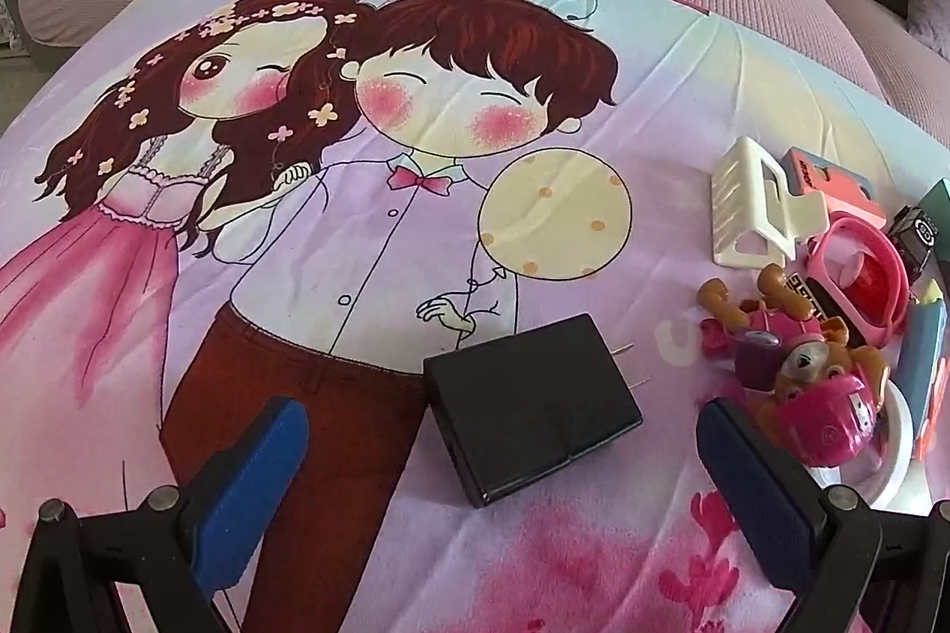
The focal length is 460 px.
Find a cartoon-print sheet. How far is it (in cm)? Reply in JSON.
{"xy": [322, 278], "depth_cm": 15.4}
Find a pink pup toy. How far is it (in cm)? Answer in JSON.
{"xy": [813, 387], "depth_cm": 10.8}
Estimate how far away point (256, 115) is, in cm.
18.7
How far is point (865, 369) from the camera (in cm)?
10.6
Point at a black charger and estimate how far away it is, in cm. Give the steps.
Location: (532, 409)
Opposite edges: (502, 336), (559, 468)
Size in pixels = √((559 − 502)² + (468 − 336)²) = 144 px
Actual size ≈ 3.9 cm
Distance from the camera = focal length × actual size / size in pixels = 460 × 3.9 / 144 = 12.5 cm
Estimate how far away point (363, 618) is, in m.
0.10
